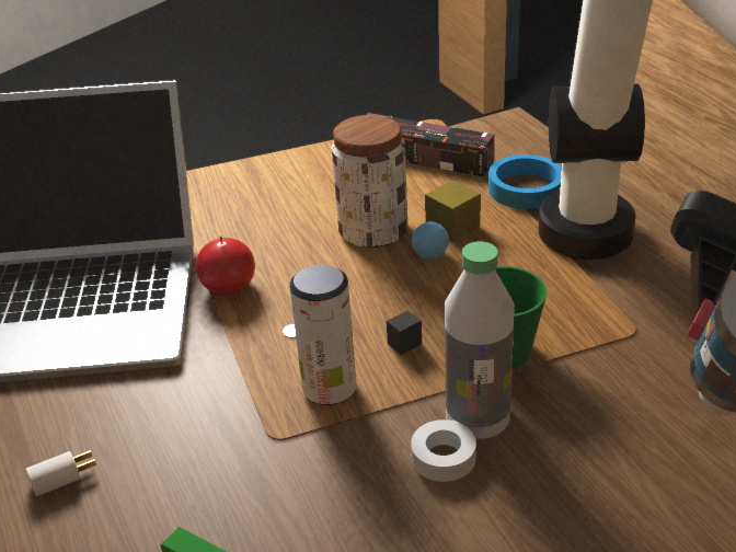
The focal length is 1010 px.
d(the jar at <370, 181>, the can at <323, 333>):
26.8 cm
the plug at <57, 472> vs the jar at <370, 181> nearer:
the plug
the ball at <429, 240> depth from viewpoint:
113.3 cm
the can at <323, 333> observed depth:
91.5 cm
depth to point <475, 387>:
88.9 cm
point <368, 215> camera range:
115.4 cm
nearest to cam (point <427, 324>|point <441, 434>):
point <441, 434>
